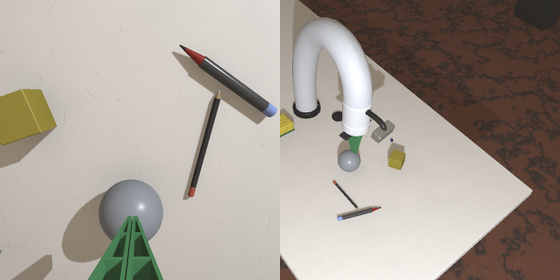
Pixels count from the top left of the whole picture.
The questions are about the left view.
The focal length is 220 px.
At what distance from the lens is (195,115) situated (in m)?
0.24

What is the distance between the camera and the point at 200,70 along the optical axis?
230 mm

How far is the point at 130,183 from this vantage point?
217 millimetres

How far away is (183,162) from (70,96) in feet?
0.47

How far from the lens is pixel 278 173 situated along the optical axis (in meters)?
0.25

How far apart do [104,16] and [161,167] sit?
0.544 feet

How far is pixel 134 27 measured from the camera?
8.71 inches

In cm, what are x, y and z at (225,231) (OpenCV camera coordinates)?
(10.8, 11.5, 27.0)

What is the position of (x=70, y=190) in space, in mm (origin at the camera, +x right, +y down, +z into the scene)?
(-82, 59, 257)

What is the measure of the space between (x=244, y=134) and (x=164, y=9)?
154 millimetres

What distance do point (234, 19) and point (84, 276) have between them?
1.135ft

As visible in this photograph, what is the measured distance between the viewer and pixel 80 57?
22.7cm

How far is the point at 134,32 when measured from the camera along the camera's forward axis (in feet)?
0.73

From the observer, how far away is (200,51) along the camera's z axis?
0.23 metres

